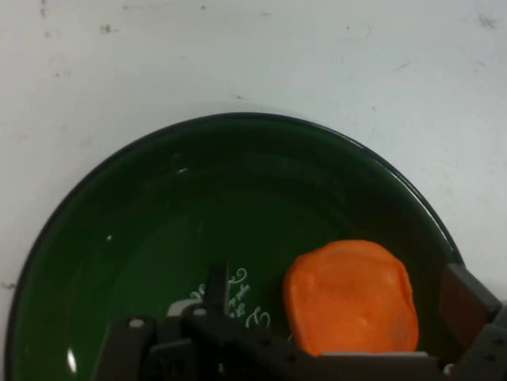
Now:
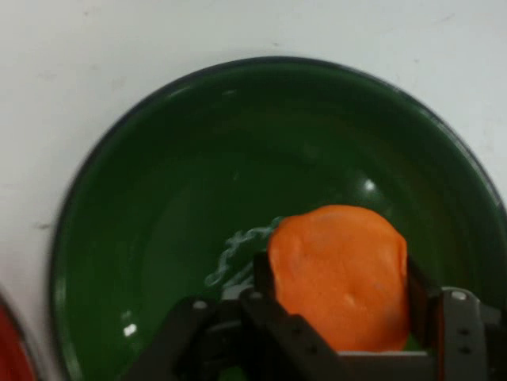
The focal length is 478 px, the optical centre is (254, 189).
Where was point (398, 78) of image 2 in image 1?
[357, 125]
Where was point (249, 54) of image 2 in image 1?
[212, 108]
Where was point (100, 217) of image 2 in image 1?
[65, 277]
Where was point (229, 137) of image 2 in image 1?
[193, 191]
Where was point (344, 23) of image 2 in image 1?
[302, 75]
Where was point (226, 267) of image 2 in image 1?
hidden
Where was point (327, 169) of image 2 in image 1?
[290, 218]
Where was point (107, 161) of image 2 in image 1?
[70, 222]
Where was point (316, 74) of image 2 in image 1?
[273, 128]
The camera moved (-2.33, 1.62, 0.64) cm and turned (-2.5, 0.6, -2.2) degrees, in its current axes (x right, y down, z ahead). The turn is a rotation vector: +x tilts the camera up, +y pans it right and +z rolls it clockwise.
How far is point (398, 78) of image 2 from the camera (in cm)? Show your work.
In image 1: (357, 125)
Lens distortion: small
Corrected for the turn = (357, 125) rotated by (2.5, -0.6, 2.2) degrees = (355, 108)
Shift in x = 355 − 398 = -43 px
Pixels from centre = 355 − 254 = 101 px
Depth = (focal length × move right − pixels from centre × move ahead) / shift = (478 × (-2.33) − 101 × 0.64) / (-43) = (-1113.74 − 64.64) / (-43) = -1178.38 / (-43) = 27.4 cm
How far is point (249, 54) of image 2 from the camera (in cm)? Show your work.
In image 1: (212, 108)
Lens distortion: small
Corrected for the turn = (212, 108) rotated by (2.5, -0.6, 2.2) degrees = (210, 85)
Shift in x = 210 − 249 = -39 px
Pixels from centre = 210 − 254 = -44 px
Depth = (focal length × move right − pixels from centre × move ahead) / shift = (478 × (-2.33) − (-44) × 0.64) / (-39) = (-1113.74 − (-28.16)) / (-39) = -1085.58 / (-39) = 27.8 cm
